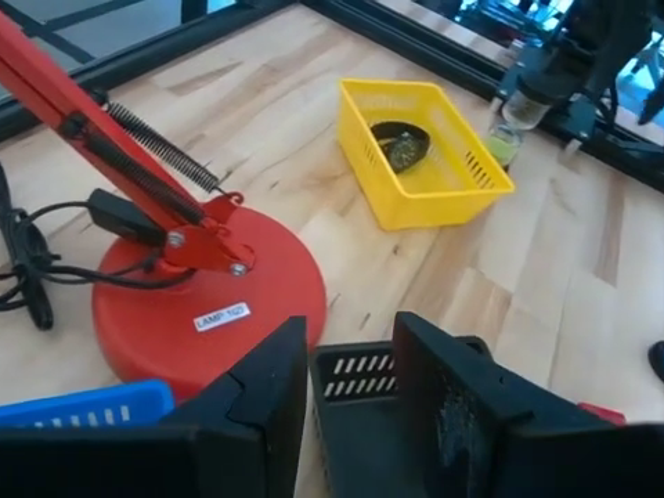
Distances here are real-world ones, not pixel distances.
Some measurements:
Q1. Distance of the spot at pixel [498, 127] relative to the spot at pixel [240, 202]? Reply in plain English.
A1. Straight-line distance, the spot at pixel [240, 202] to the spot at pixel [498, 127]: 34.2cm.

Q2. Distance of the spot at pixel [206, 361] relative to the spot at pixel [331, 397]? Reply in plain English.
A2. Straight-line distance, the spot at pixel [331, 397] to the spot at pixel [206, 361]: 7.7cm.

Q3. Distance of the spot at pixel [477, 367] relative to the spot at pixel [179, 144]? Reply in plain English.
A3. Straight-line distance, the spot at pixel [179, 144] to the spot at pixel [477, 367]: 36.6cm.

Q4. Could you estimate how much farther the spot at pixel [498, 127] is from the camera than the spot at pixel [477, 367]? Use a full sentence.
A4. Depth-wise, the spot at pixel [498, 127] exceeds the spot at pixel [477, 367] by 39.8cm.

